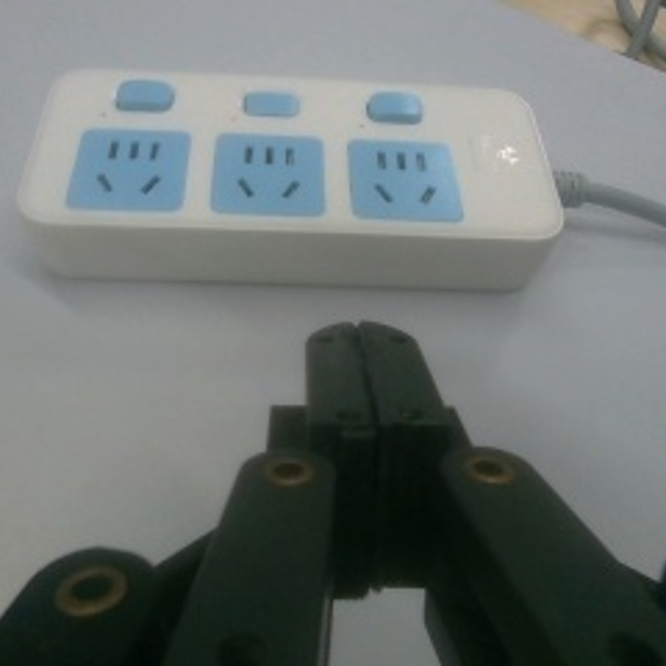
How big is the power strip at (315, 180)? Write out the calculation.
Actual size ≈ 16.4 cm
Endpoints: (26, 171), (553, 189)
Apparent size = √((553 - 26)² + (189 - 171)²) = 527 px
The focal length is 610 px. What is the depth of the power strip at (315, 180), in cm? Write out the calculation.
Distance = focal length · actual size / apparent size = 610 · 16.4 / 527 = 19.0 cm
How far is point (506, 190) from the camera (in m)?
0.19
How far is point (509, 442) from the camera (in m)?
0.18
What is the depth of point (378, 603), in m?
0.15
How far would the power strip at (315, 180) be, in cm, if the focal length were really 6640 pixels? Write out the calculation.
Distance = focal length · actual size / apparent size = 6640 · 16.4 / 527 = 206.6 cm
